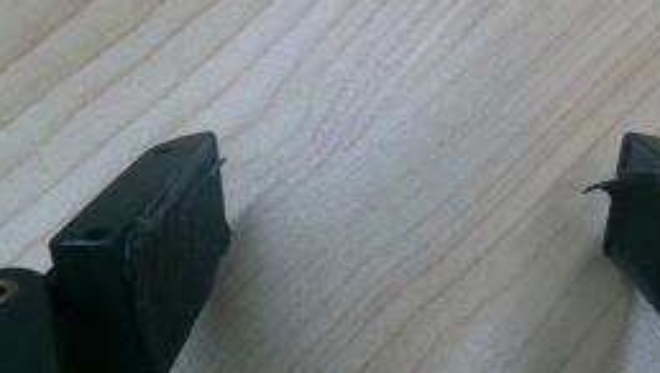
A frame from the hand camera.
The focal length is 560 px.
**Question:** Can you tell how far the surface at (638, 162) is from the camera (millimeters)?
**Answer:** 77 mm.

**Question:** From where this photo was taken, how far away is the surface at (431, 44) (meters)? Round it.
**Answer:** 0.12 m.

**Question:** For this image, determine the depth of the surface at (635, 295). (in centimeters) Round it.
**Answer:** 10 cm.

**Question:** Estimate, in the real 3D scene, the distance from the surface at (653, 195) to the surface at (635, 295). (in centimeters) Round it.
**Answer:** 3 cm.

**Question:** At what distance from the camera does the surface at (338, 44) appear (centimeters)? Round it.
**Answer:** 13 cm.

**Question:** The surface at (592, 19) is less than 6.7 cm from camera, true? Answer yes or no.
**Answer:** No.

